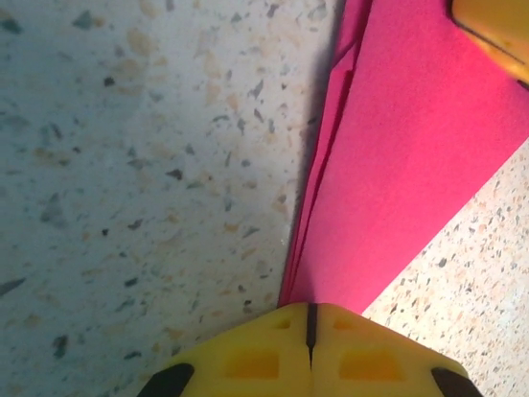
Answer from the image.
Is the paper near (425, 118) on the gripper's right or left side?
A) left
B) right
B) right
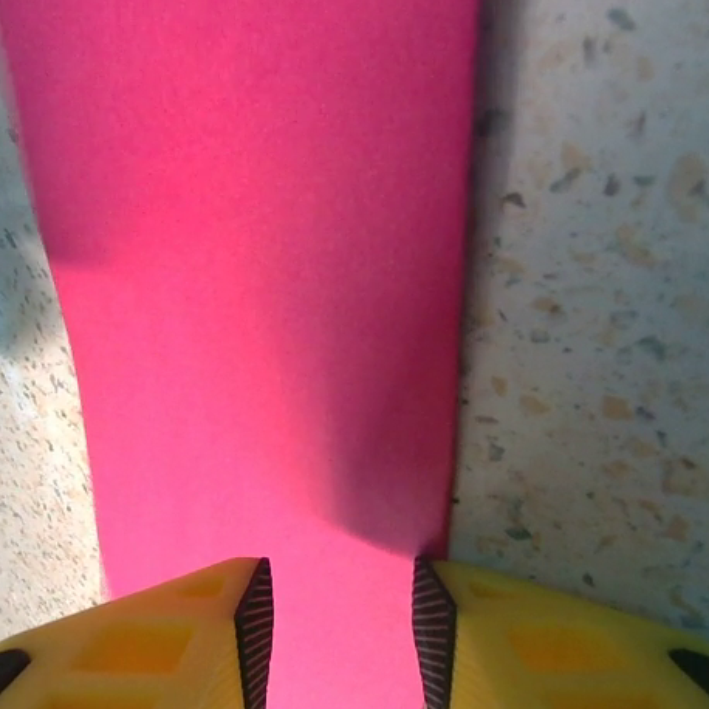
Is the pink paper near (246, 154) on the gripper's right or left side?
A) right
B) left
B) left
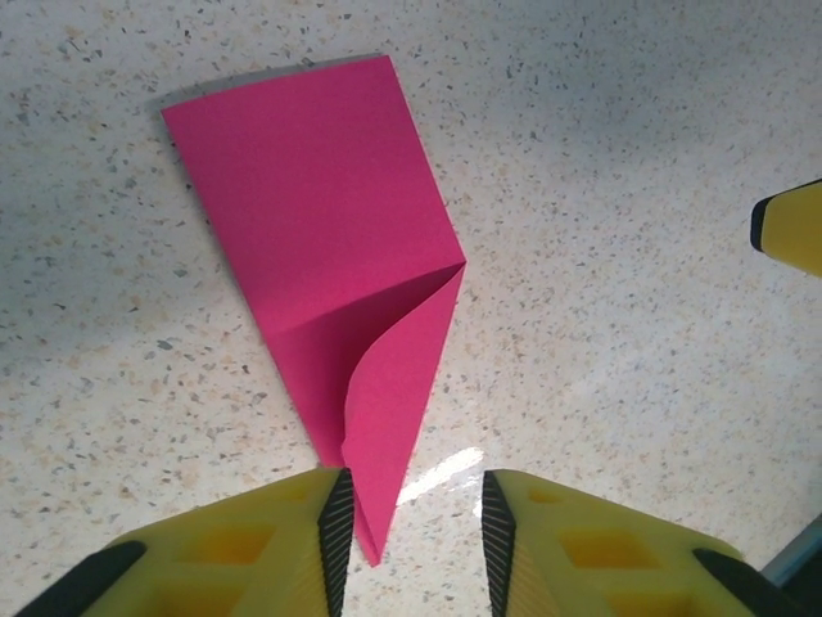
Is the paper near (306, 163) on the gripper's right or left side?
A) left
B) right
A) left
